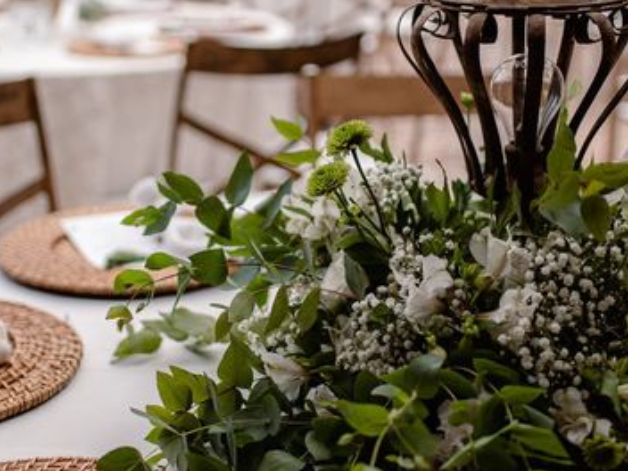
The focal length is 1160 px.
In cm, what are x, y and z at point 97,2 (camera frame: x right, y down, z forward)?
(-65, -70, 346)

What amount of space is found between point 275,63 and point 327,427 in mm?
1637

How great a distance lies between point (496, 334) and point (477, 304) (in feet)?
0.13

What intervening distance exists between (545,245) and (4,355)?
59 centimetres

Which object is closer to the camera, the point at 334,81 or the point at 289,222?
the point at 289,222

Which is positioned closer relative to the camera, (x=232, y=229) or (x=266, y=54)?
(x=232, y=229)

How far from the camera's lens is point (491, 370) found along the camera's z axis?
2.99 feet

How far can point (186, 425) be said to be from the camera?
102 centimetres

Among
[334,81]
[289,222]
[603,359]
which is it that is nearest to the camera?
[603,359]

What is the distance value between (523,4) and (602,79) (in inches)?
4.5

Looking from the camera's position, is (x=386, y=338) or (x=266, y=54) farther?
(x=266, y=54)

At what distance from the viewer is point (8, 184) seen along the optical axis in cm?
282

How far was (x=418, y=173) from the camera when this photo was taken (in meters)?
1.11

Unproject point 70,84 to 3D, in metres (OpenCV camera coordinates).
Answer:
(-0.59, -0.37, 2.81)

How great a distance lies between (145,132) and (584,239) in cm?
207

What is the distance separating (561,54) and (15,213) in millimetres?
2076

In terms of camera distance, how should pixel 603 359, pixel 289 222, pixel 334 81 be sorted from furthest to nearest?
1. pixel 334 81
2. pixel 289 222
3. pixel 603 359

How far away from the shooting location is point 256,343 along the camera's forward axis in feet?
3.58

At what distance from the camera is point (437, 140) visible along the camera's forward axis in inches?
208

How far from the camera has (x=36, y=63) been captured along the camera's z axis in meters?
2.92

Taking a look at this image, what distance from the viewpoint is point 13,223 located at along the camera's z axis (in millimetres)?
2997

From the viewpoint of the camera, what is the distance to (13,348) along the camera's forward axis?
4.19ft

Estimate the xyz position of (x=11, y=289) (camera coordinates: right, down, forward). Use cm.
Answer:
(-39, 7, 149)
